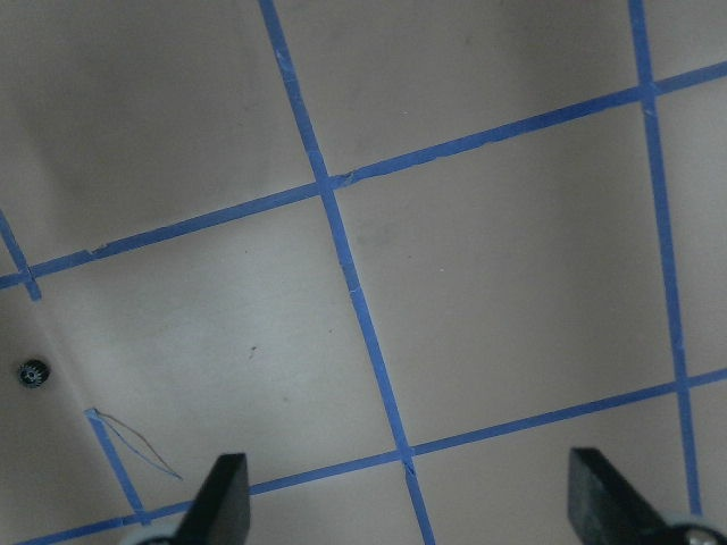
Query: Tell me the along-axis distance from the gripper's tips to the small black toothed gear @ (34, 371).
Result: Approximately 26.9 centimeters.
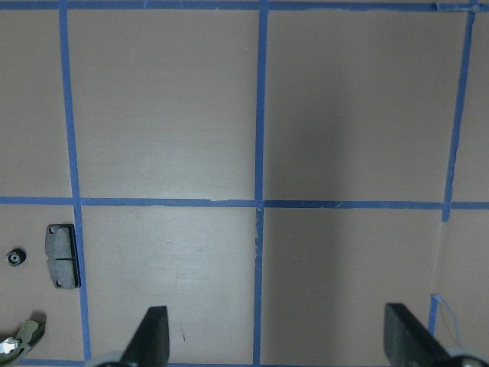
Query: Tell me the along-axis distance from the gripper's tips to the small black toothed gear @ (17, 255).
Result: Approximately 30.0 centimeters.
